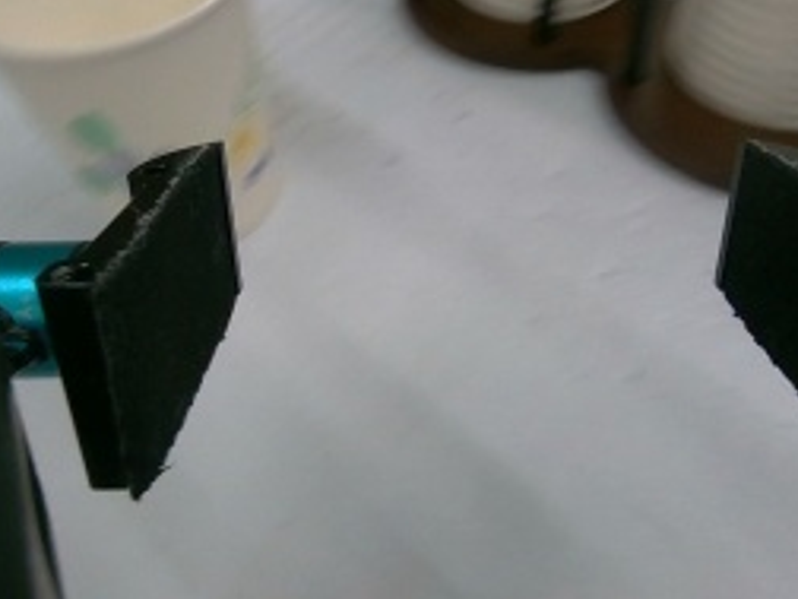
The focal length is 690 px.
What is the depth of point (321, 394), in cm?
17.4
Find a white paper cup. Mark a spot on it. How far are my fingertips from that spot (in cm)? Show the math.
Where the fingertips would meet: pixel (478, 261), depth ≈ 11.2 cm
White paper cup: pixel (96, 1), depth ≈ 19.7 cm
Ahead = object depth - fingertip depth = 19.7 - 11.2 = 8.5 cm
Right of the fingertips ≈ -10.3 cm
Down from the fingertips ≈ -7.0 cm
Total distance = sqrt(ahead^2 + right^2 + down^2) = sqrt(8.5^2 + (-10.3)^2 + (-7.0)^2) = 15.1 cm
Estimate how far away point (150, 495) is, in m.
0.158
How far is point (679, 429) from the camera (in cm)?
16.5
